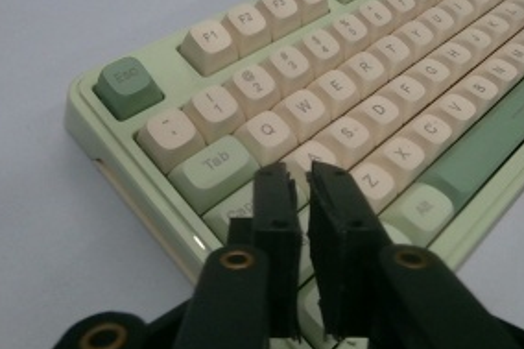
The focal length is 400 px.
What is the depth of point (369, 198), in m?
0.13
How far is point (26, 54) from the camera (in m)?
0.20
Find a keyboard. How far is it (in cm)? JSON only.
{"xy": [416, 67], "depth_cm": 17.4}
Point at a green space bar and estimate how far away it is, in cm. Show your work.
Location: (467, 165)
Endpoints: (491, 112), (521, 142)
Span in pixels = sqrt((521 - 491)**2 + (142 - 112)**2) = 42 px
True span ~ 1.7 cm
Depth = focal length * true span / span in pixels = 400 * 1.7 / 42 = 16.2 cm
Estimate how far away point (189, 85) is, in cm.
15.6
